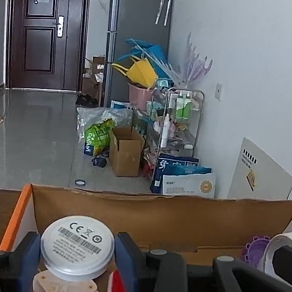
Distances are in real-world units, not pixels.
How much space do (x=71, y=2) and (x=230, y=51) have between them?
3.177 meters

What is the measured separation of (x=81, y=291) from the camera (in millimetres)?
214

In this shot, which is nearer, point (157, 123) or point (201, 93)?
point (201, 93)

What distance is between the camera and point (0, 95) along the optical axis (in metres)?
3.797

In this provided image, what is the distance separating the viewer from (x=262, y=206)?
1.100 feet

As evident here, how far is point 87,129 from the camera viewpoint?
7.841 feet

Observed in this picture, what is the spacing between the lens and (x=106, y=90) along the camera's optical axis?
9.470ft

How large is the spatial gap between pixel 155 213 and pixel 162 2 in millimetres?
2662

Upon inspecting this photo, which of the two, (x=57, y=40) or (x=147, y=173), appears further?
(x=57, y=40)

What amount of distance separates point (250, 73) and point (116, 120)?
4.559 ft

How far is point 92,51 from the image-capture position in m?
4.253

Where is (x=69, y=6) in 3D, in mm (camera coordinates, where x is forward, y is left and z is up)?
(3963, 997, 2003)

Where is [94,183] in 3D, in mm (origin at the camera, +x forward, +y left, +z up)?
(2020, 340, -249)

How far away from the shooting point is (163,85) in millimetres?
2134

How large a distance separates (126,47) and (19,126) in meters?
1.286

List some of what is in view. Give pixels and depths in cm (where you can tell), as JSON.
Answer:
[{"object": "purple ring", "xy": [254, 247]}, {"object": "box", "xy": [15, 219], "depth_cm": 22.0}, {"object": "round disc", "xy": [77, 247], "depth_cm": 12.8}]

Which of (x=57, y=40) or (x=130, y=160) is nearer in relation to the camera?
(x=130, y=160)

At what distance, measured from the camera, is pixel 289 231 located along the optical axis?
0.350 meters
